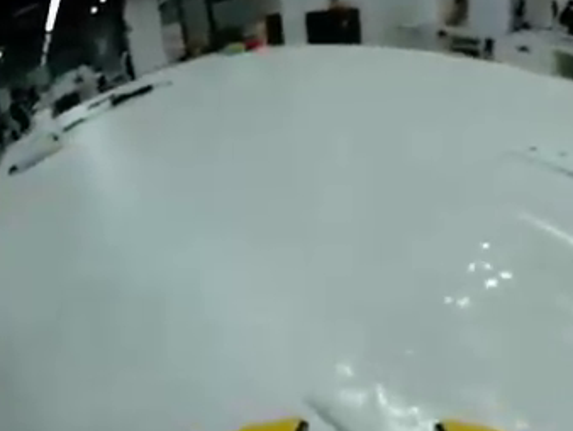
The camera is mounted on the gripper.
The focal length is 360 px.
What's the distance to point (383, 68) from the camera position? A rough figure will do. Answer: 30 in
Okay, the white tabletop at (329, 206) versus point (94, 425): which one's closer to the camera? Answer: point (94, 425)
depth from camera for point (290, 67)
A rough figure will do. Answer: 36 in
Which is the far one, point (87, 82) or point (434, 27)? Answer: point (87, 82)
